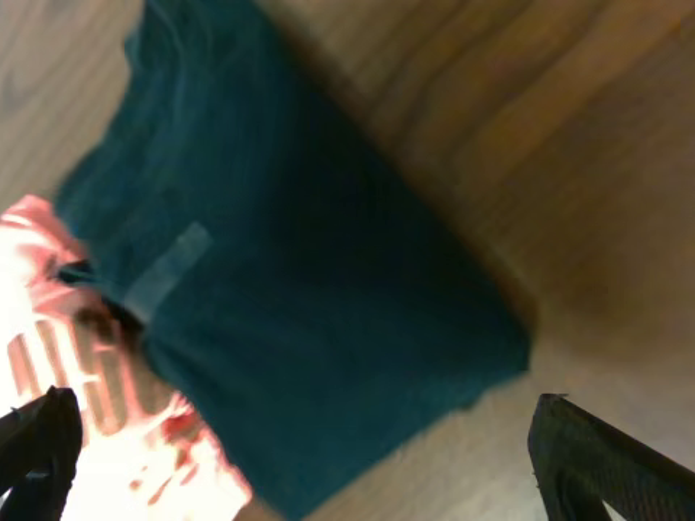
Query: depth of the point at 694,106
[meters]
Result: 0.133 meters.
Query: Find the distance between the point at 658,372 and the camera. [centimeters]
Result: 13.4 centimeters.
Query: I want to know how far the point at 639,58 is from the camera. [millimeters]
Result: 139 millimeters.
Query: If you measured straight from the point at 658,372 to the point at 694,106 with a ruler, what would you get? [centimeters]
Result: 7.2 centimeters.
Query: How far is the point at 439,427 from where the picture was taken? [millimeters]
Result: 160 millimeters.
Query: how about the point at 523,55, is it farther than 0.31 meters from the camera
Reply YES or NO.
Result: NO.
